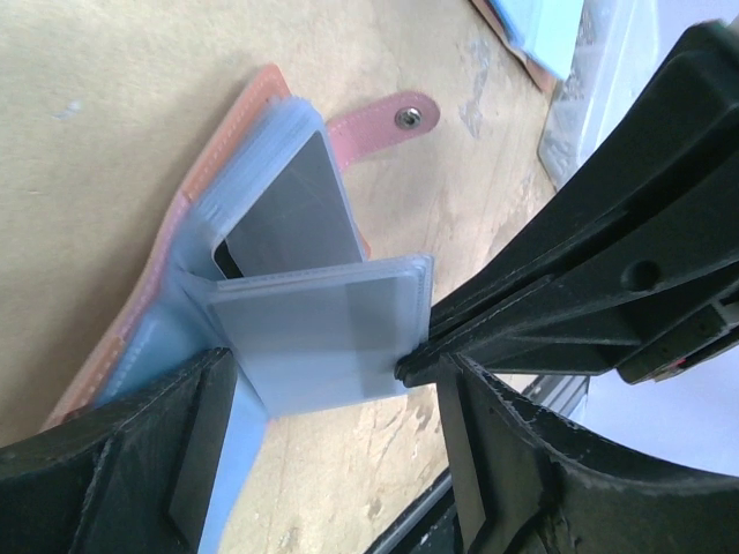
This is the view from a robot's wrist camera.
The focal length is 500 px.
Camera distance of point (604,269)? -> 13.9 cm
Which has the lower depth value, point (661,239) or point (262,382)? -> Point (661,239)
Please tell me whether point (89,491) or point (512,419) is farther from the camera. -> Point (512,419)
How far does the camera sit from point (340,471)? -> 25.4 cm
